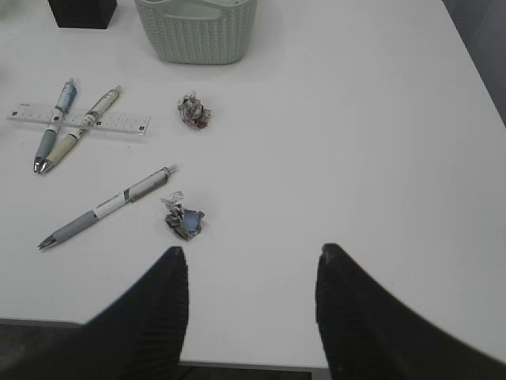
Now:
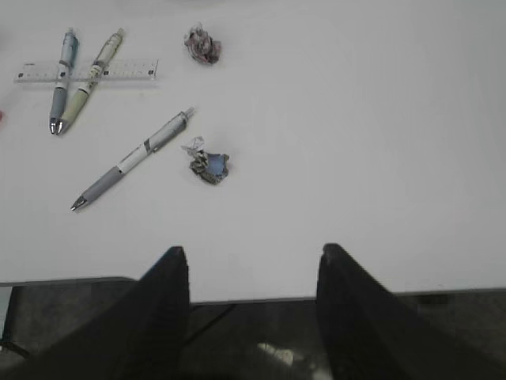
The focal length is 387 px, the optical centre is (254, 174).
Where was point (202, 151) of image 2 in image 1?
[179, 205]
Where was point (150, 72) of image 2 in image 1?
[141, 128]
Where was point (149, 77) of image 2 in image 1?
[139, 132]
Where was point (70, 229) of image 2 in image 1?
[33, 268]
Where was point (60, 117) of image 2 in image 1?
[45, 157]
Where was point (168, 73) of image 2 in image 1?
[158, 131]
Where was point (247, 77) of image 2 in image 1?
[231, 145]
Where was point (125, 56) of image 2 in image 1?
[119, 110]
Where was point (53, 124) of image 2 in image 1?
[37, 163]
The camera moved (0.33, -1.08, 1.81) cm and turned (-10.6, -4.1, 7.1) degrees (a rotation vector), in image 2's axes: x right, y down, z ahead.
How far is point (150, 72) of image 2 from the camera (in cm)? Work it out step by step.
Match in image 1: (141, 128)
Lens distortion: small
With the camera's turn undone = (141, 128) rotated by (10.6, 4.1, -7.1) degrees = (158, 68)
Disparity in x = 158 - 150 = 8 px, too small to triangulate
Estimated depth ≈ 41.1 cm
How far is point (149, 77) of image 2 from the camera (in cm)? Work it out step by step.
Match in image 1: (139, 132)
Lens distortion: small
With the camera's turn undone = (139, 132) rotated by (10.6, 4.1, -7.1) degrees = (156, 72)
Disparity in x = 156 - 149 = 7 px, too small to triangulate
Estimated depth ≈ 41.3 cm
